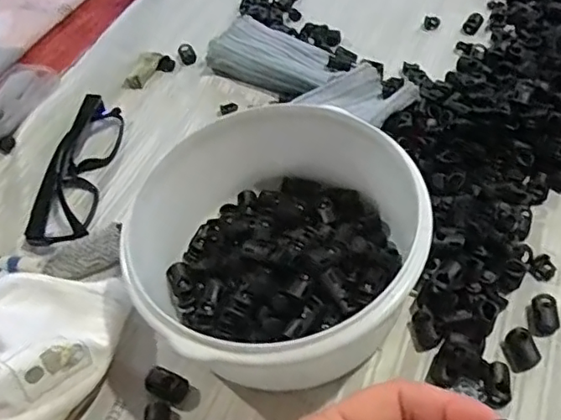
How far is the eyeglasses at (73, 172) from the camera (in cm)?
42.9
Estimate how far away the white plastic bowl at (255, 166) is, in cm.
33.7
